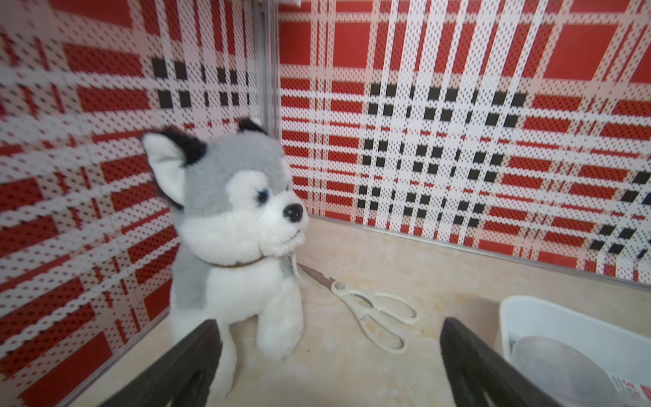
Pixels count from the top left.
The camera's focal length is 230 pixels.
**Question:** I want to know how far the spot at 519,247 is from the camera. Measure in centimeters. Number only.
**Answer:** 49.7

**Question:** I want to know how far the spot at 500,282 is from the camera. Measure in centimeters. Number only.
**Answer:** 38.8

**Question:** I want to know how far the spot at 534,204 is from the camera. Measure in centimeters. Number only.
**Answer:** 45.9

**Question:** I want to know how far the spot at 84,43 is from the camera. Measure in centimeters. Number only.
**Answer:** 21.5

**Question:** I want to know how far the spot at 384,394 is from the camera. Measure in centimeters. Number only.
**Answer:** 22.8

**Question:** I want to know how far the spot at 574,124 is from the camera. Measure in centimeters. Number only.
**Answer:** 39.4

